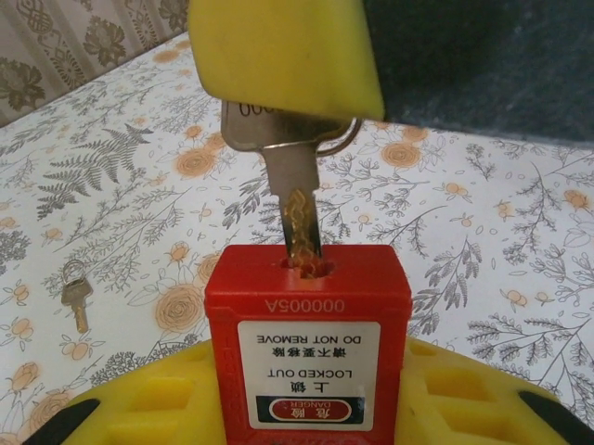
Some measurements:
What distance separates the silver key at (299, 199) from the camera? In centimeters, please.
approximately 6.5 centimeters

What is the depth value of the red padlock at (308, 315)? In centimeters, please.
approximately 6.6 centimeters

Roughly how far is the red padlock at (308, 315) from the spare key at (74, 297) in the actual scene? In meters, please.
approximately 0.299 meters

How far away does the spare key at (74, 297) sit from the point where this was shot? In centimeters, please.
approximately 29.5 centimeters

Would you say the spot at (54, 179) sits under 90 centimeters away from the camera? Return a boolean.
true

